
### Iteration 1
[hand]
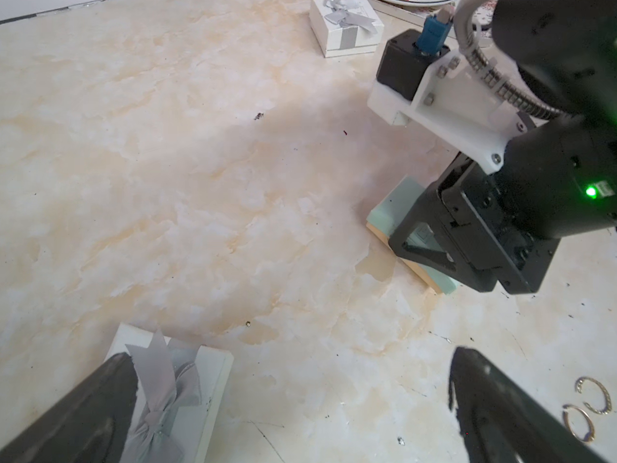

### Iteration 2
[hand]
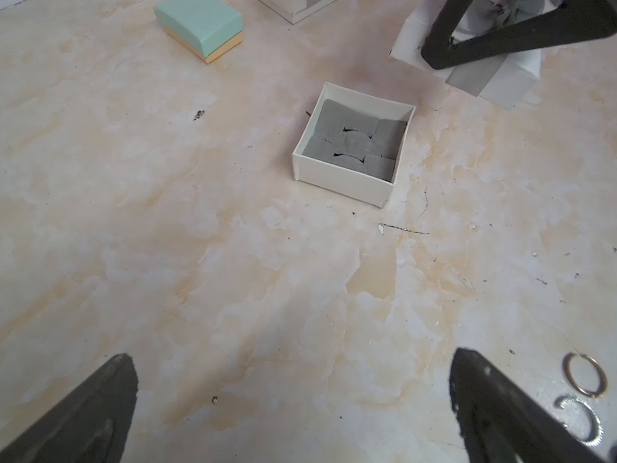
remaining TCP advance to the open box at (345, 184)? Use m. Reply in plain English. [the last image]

The forward offset of the open box at (345, 184) from the gripper's fingertips along the gripper's axis is 0.151 meters.


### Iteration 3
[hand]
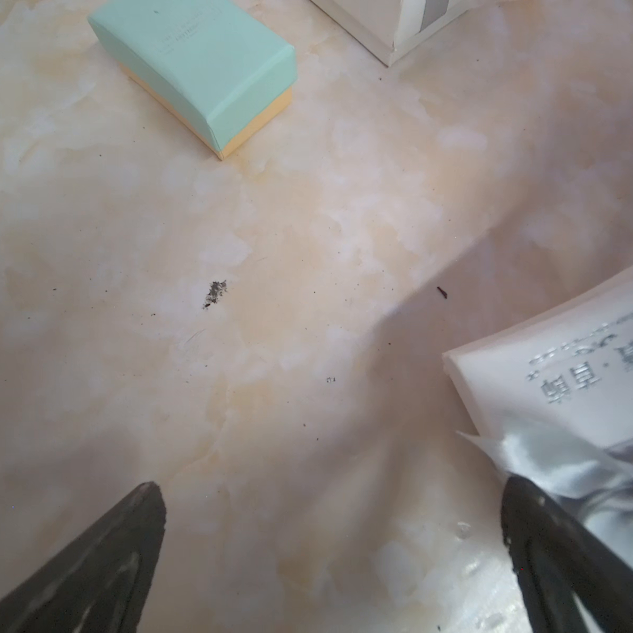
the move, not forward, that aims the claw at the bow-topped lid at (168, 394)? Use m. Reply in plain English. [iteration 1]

In the wrist camera view, aligning the jaws with the bow-topped lid at (168, 394) takes a move of 0.070 meters to the left and 0.097 meters down.

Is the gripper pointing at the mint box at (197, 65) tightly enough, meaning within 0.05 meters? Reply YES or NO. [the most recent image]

NO

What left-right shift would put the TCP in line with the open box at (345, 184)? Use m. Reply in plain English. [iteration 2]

The lateral offset of the open box at (345, 184) from the gripper fingertips is 0.041 meters to the right.

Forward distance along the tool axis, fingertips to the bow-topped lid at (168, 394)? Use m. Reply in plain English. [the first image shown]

Ignoring sideways offset, the bow-topped lid at (168, 394) is ahead of the fingertips along the approach axis by 0.055 meters.

